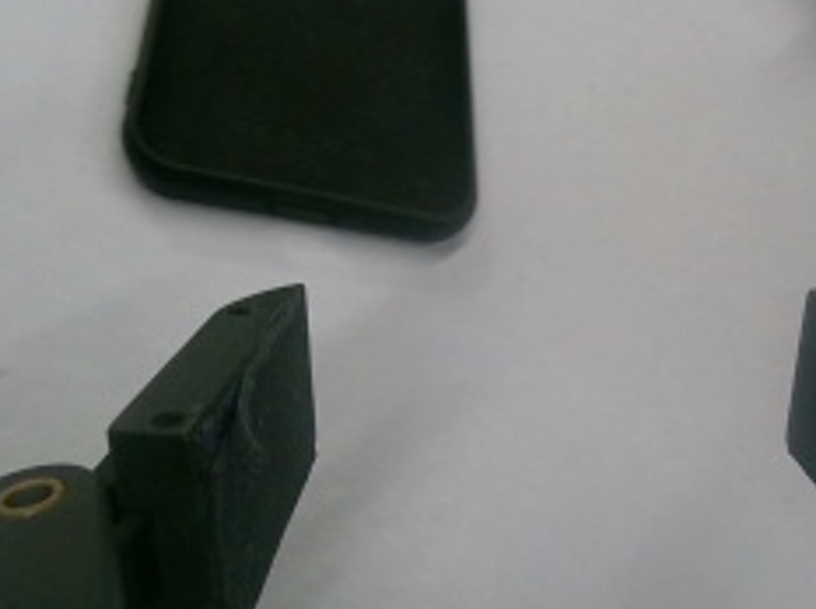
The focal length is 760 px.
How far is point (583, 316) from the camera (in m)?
0.190
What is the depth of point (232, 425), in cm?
7.5
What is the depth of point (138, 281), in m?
0.150
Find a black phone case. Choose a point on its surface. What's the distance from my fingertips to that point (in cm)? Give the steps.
Where the fingertips would meet: pixel (544, 343), depth ≈ 11.2 cm
Black phone case: pixel (299, 113), depth ≈ 18.0 cm
Ahead = object depth - fingertip depth = 18.0 - 11.2 = 6.8 cm
Right of the fingertips ≈ -5.2 cm
Down from the fingertips ≈ -5.3 cm
Distance = sqrt(ahead^2 + right^2 + down^2) = sqrt(6.8^2 + (-5.2)^2 + (-5.3)^2) = 10.1 cm
